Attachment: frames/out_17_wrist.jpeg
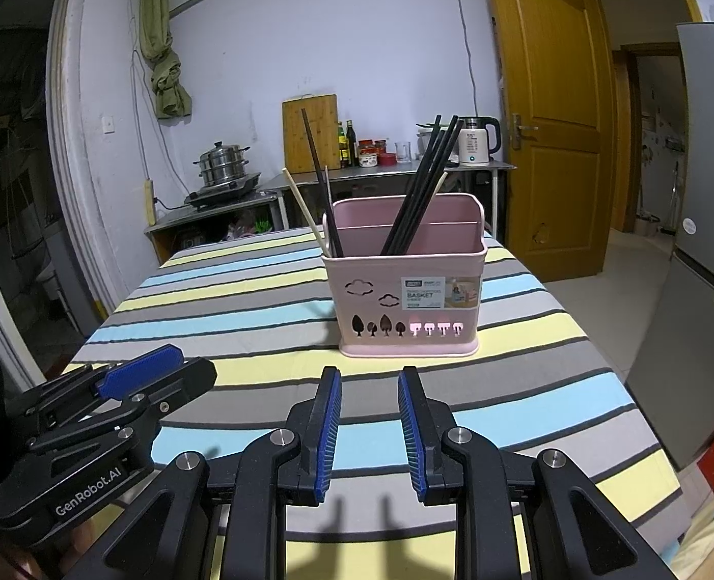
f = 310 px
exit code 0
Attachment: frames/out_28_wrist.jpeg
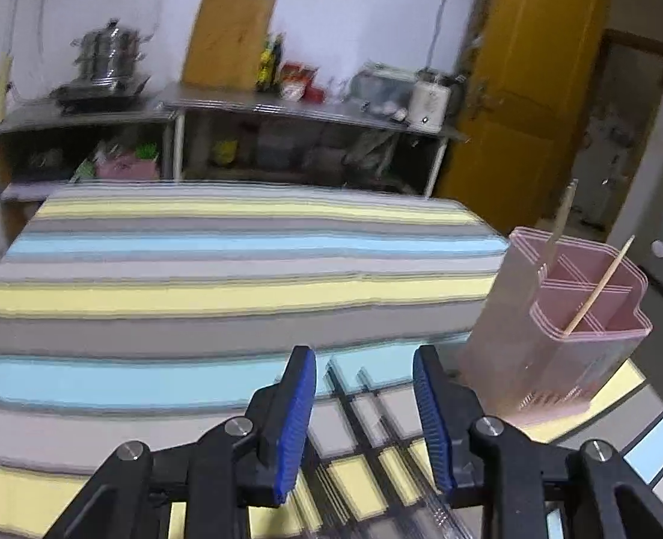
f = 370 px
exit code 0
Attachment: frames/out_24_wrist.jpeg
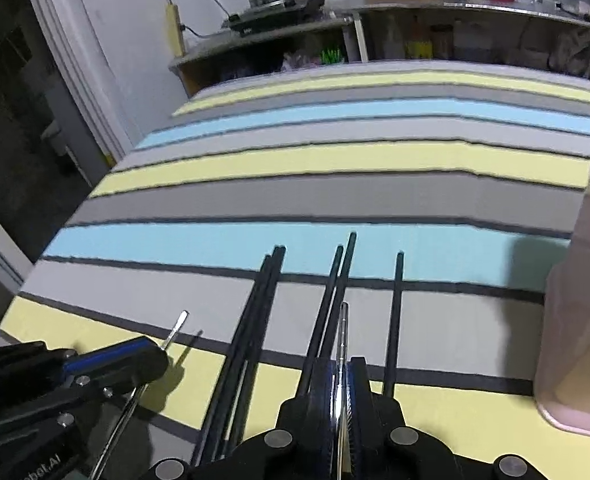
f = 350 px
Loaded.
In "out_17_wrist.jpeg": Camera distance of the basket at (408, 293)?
From the lens, the basket at (408, 293) is about 0.28 m away.

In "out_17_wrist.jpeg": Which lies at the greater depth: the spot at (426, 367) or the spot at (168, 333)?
Of the pair the spot at (426, 367) and the spot at (168, 333), the one farther out is the spot at (168, 333).

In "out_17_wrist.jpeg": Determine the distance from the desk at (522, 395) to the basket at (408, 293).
The real-world distance between the desk at (522, 395) and the basket at (408, 293) is approximately 0.14 m.

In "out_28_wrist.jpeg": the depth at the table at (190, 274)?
Measured from the camera, the table at (190, 274) is 0.38 m away.

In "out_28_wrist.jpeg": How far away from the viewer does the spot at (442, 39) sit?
The camera depth at the spot at (442, 39) is 1.54 m.

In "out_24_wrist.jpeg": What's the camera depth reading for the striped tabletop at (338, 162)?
From where the picture was taken, the striped tabletop at (338, 162) is about 0.29 m away.

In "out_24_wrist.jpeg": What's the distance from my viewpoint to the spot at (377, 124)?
Along the camera's viewing axis, the spot at (377, 124) is 0.32 m out.

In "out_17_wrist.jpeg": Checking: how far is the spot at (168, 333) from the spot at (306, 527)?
The distance from the spot at (168, 333) to the spot at (306, 527) is 0.36 m.

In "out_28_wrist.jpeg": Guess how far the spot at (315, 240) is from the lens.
The depth of the spot at (315, 240) is 0.48 m.

